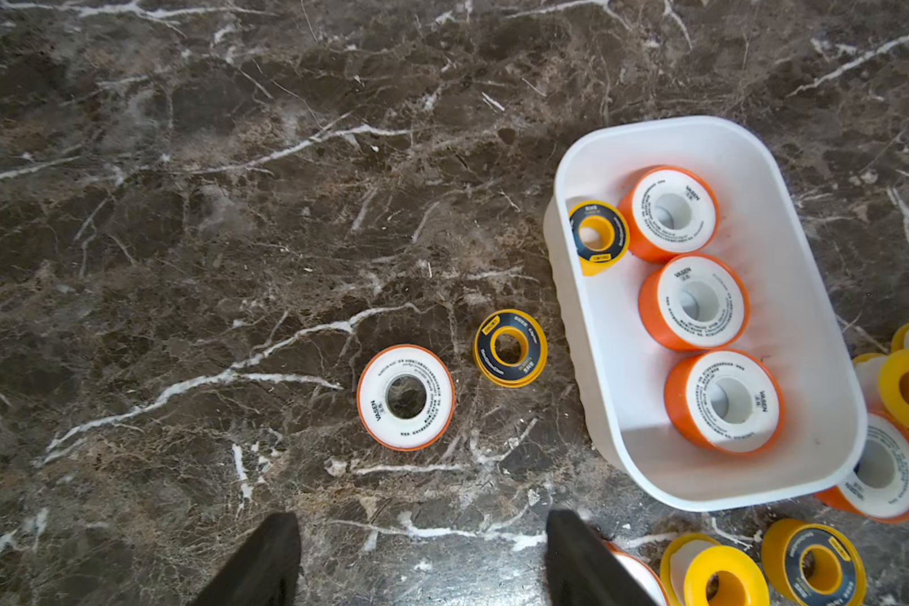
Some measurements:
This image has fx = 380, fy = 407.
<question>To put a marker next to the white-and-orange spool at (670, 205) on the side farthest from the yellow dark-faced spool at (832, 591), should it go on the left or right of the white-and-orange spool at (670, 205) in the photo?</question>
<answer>left</answer>
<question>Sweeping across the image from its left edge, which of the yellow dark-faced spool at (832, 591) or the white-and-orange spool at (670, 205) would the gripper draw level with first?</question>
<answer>the white-and-orange spool</answer>
